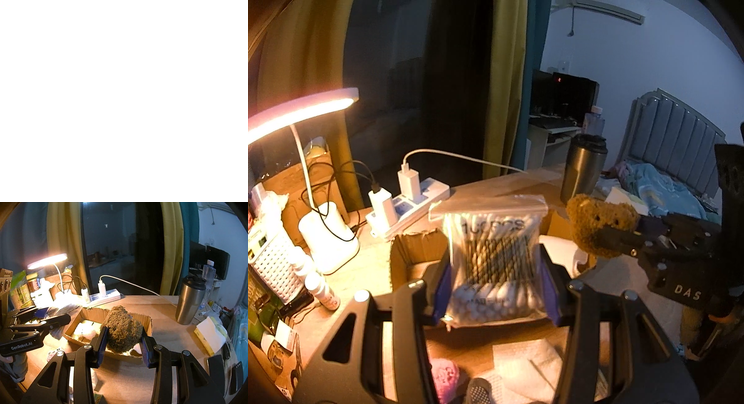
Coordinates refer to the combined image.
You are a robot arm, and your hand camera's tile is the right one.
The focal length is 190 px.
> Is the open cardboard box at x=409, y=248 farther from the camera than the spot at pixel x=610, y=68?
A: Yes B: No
B
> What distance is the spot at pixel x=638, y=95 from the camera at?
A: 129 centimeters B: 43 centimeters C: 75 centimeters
A
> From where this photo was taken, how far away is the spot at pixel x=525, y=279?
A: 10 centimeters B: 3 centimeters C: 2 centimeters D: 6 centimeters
A
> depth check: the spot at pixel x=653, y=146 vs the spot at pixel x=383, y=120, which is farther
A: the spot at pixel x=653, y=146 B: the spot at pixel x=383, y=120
A
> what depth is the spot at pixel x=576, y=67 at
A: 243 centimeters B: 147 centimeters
B
